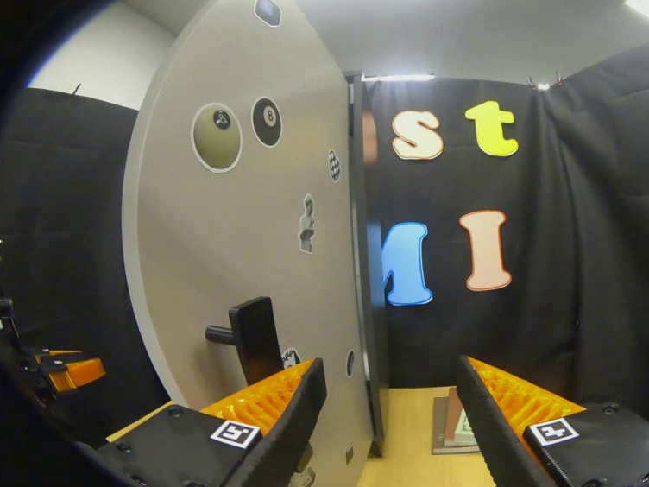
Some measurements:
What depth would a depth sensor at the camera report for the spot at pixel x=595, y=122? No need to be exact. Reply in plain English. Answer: Its depth is about 8 inches.
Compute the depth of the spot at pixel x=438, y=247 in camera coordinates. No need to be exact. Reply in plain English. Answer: It's roughly 14 inches from the lens.
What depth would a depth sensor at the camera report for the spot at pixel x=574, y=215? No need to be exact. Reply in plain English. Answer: 10 inches or so.
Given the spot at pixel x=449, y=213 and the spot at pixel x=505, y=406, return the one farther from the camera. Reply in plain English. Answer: The more distant is the spot at pixel x=449, y=213.
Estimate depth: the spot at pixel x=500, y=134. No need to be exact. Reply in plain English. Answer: Depth: 13 inches.
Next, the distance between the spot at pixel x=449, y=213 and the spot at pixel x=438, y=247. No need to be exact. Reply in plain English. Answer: My estimate is 2 inches.
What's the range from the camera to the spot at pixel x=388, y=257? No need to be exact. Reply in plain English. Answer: Looks like 15 inches.
